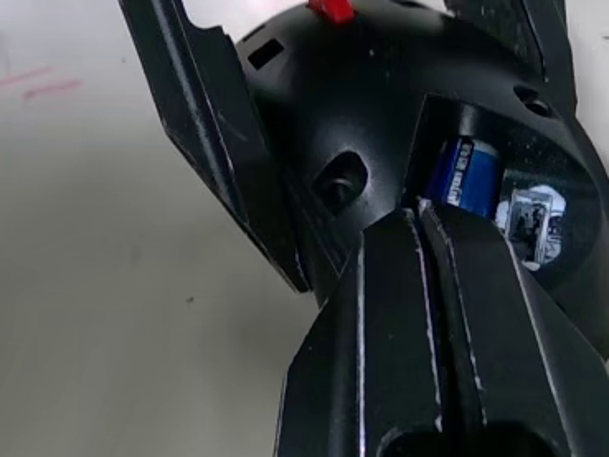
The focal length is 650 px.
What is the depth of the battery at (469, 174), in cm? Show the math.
Actual span ≈ 1.1 cm
Opposite edges: (436, 164), (498, 183)
Span in pixels = √((498 - 436)² + (183 - 164)²) = 65 px
Distance from the camera = focal length × actual span / span in pixels = 650 × 1.1 / 65 = 11.0 cm
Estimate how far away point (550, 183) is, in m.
0.112
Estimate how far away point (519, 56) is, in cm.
13.3
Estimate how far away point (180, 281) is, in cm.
12.4
